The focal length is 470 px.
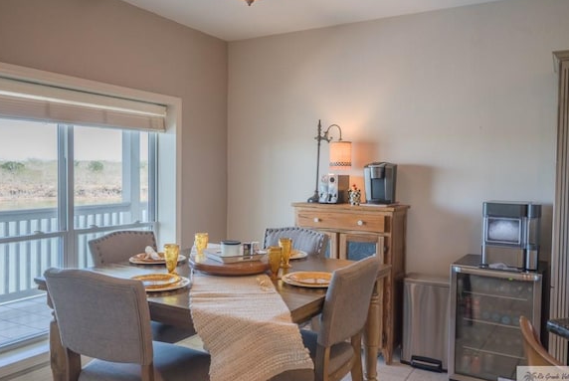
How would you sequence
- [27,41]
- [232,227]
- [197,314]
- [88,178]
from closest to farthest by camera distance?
[197,314] → [27,41] → [88,178] → [232,227]

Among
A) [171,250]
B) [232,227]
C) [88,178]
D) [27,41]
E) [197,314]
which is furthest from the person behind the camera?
[232,227]

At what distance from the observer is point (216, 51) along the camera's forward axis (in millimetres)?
4420

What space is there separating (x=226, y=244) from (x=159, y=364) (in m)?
0.70

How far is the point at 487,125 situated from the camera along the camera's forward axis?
3462 millimetres

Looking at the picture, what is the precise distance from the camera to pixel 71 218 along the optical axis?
334cm

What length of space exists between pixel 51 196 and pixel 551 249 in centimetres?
332

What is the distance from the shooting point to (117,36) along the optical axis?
3431mm

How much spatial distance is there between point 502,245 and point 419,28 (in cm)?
175

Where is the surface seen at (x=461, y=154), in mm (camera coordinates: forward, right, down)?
(3557, 1316, -267)

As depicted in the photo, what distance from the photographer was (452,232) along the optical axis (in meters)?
3.59

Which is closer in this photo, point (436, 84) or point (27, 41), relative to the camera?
point (27, 41)

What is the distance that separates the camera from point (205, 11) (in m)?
3.67

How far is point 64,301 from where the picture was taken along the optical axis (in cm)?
190

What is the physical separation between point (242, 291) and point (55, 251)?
6.16 ft

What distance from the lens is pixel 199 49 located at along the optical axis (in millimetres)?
4214

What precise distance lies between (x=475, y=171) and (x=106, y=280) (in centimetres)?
274

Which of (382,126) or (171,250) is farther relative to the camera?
(382,126)

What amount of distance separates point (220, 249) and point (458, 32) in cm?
238

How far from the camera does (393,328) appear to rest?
3535 mm

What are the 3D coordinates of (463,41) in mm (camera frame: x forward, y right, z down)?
(3531, 1322, -1106)

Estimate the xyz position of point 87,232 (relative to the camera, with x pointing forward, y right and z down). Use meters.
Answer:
(3.46, -1.46, 0.31)

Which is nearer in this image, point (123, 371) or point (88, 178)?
point (123, 371)
